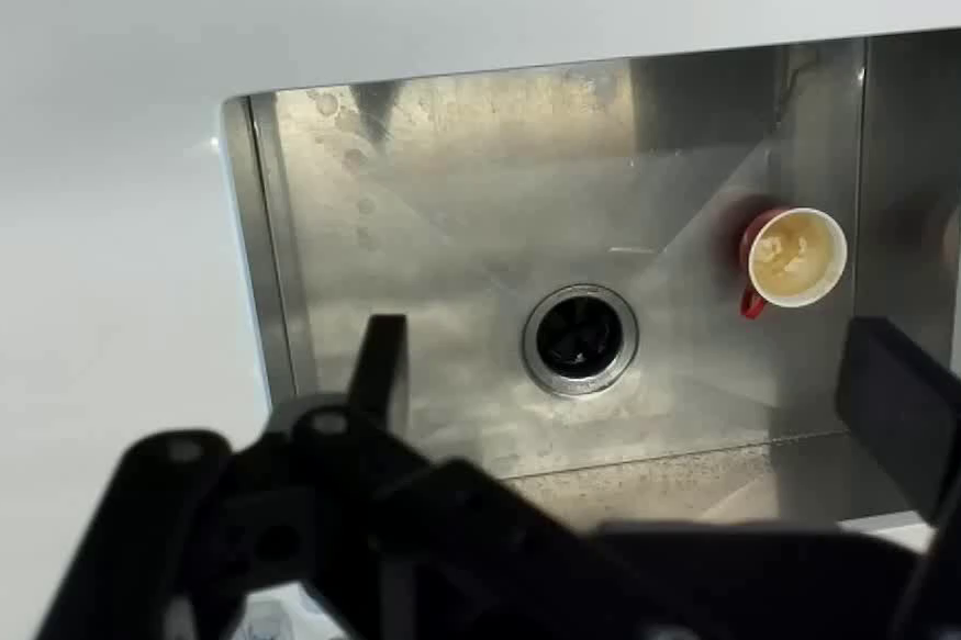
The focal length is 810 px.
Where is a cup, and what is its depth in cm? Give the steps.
Location: (794, 235)
Endpoints: (791, 206), (795, 307)
Size in pixels = √((795 - 791)² + (307 - 206)²) = 101 px
Physical size ≈ 8.8 cm
Depth = focal length · physical size / size in pixels = 810 · 8.8 / 101 = 70.6 cm
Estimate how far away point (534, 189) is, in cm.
67.5
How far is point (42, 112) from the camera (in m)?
0.533
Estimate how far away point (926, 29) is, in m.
0.583
